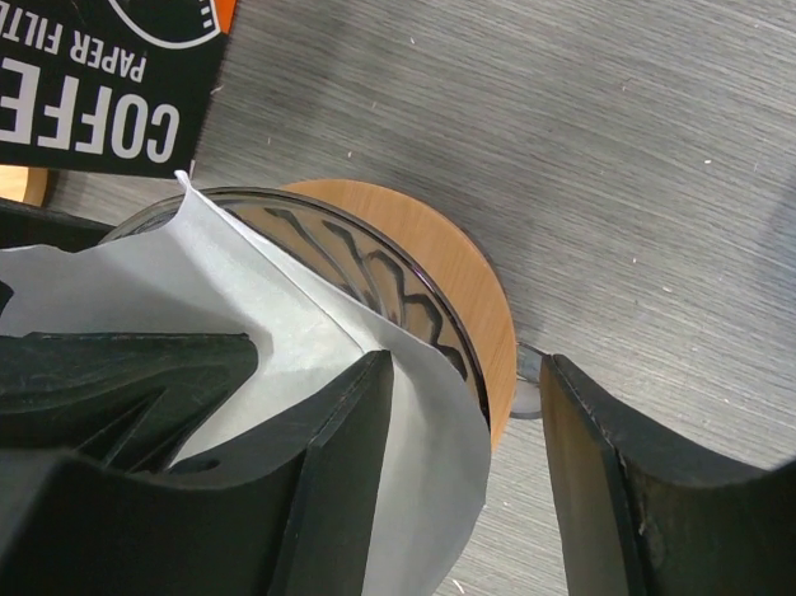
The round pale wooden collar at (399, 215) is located 5.4 cm from the end effector's fingertips.
